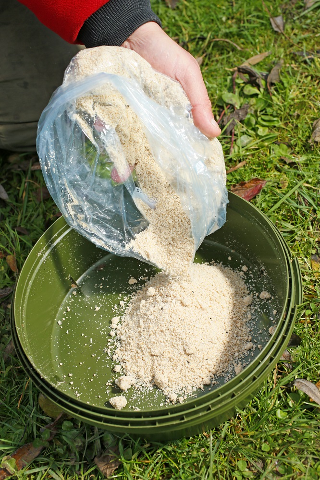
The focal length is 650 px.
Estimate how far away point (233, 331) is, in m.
0.675
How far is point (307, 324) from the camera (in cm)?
68.8
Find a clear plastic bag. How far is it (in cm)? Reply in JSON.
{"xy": [109, 170], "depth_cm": 68.3}
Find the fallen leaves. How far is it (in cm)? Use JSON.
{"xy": [248, 188], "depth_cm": 79.1}
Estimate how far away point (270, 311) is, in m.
0.680
